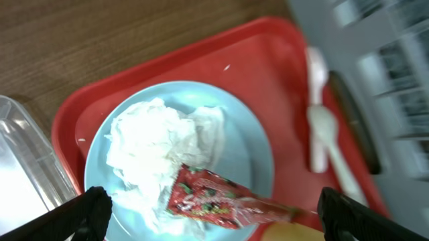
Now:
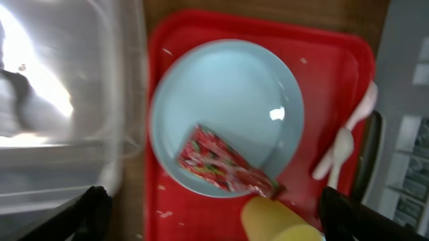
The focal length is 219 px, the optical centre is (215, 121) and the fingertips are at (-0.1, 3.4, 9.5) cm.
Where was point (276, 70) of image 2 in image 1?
[202, 93]
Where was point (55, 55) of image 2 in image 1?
out of view
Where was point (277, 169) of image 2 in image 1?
[267, 180]
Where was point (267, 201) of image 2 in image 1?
[286, 227]
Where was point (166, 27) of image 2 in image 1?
[62, 118]
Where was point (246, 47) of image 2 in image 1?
[156, 89]
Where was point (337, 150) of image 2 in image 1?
[320, 130]
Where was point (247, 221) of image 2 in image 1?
out of view
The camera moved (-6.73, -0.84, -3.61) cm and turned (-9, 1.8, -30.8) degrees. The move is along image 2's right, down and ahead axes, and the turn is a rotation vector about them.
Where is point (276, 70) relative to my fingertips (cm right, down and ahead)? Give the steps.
In image 1: (202, 93)
Lens distortion: small
Corrected for the turn = (202, 93) rotated by (9, -1.8, 30.8) degrees = (221, 54)
Parallax in x = 221 − 276 = -55 px
Pixels from centre = 221 − 215 = 6 px
Depth = (focal length × move right − pixels from centre × move ahead) ÷ parallax = (219 × (-6.73) − 6 × (-3.61)) ÷ (-55) = (-1473.87 − (-21.66)) ÷ (-55) = -1452.21 ÷ (-55) = 26.4 cm
Right of the camera = (x − centre x) × depth ÷ focal length = (276 − 215) × 26.4 ÷ 219 = 7.4 cm
Down from the camera = (y − centre y) × depth ÷ focal length = (70 − 121) × 26.4 ÷ 219 = -6.1 cm
Offset = (right, down, depth) − fingertips = (7.4, -6.1, 26.4) − (-0.1, 3.4, 9.5) = (7.5, -9.5, 16.9) cm
If I closed now, would that point be between the fingertips? no
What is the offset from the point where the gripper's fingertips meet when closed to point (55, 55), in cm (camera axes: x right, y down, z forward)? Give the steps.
In image 1: out of view, so can't triangulate
Depth ≈ 21.0 cm
Right of the camera ≈ -15.6 cm
Down from the camera ≈ -6.4 cm
Offset = (right, down, depth) − fingertips = (-15.6, -6.4, 21.0) − (-0.1, 3.4, 9.5) = (-15.5, -9.8, 11.5) cm
If I closed now, would that point be between the fingertips? no
